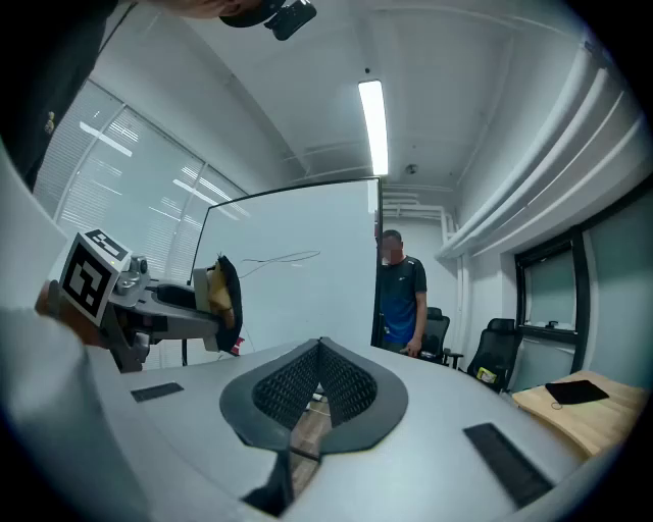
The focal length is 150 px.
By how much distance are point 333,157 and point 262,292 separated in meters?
2.35

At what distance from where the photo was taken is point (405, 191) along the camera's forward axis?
2.38 m

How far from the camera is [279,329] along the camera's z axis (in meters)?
0.60

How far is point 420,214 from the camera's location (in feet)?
7.72

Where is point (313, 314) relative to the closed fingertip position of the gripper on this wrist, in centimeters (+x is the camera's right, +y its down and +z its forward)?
(-4.2, 15.2, 46.6)

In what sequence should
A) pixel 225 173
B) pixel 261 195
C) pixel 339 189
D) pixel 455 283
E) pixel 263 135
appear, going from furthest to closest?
pixel 455 283 > pixel 263 135 > pixel 225 173 > pixel 261 195 > pixel 339 189

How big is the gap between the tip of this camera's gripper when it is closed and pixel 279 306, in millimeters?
566

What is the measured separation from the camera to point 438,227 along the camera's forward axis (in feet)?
8.08

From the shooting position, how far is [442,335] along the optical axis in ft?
5.25

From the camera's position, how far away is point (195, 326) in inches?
4.90

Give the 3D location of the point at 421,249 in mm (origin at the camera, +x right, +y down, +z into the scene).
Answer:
(1707, -213, 2499)

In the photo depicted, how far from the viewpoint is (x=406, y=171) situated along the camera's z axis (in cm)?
181.3

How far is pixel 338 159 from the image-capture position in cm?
218.1

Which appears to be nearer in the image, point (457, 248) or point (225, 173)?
point (225, 173)

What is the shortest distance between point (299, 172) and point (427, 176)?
7.557 ft

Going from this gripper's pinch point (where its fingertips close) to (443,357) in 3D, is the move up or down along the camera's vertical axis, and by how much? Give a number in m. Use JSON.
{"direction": "down", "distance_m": 1.177}

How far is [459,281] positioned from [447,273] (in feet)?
0.85

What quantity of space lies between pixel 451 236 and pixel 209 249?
121.74 inches

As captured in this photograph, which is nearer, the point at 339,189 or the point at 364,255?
the point at 364,255

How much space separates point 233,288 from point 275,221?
2.083ft

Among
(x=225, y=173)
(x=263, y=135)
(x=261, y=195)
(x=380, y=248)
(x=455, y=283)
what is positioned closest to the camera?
(x=380, y=248)

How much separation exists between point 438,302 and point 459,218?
4.901 feet

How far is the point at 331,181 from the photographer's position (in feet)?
2.27

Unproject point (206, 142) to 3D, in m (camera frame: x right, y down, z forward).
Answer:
(-1.233, -1.228, 1.109)

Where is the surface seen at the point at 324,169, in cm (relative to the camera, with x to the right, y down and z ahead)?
(-2.4, -157.1, 242.1)

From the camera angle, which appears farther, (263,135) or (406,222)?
(406,222)

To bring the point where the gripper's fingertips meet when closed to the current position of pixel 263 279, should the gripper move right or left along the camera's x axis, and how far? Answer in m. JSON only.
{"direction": "left", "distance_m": 0.278}
